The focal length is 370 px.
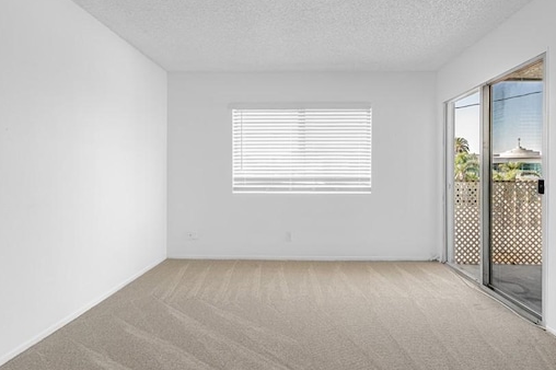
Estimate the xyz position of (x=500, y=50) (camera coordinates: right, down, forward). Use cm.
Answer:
(202, -122, 319)

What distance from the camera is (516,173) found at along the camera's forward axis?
3184mm

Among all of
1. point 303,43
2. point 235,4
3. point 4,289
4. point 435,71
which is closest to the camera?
point 4,289

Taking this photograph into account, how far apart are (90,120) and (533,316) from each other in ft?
13.2

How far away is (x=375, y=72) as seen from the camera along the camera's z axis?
482 centimetres

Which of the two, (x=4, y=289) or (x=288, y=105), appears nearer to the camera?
(x=4, y=289)

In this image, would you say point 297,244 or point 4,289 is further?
point 297,244

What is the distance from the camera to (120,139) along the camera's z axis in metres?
3.86

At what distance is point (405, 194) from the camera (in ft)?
15.9

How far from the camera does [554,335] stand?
100 inches

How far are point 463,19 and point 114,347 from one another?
3.77 metres

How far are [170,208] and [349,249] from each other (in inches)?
97.4

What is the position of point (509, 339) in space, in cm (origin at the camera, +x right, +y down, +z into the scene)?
(162, 108, 252)

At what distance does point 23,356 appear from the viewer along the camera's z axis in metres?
2.49

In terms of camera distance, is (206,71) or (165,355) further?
(206,71)

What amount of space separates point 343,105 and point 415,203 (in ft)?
5.33

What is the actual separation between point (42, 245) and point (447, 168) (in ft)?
14.1

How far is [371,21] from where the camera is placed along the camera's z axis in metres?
3.19

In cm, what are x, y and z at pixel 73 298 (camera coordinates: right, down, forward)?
(-163, 91, 311)

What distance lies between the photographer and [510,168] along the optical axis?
3.25 meters

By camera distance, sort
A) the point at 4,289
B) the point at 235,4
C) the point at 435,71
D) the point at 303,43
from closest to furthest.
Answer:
the point at 4,289
the point at 235,4
the point at 303,43
the point at 435,71

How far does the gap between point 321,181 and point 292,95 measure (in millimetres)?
1216

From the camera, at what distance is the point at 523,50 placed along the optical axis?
2.85 metres
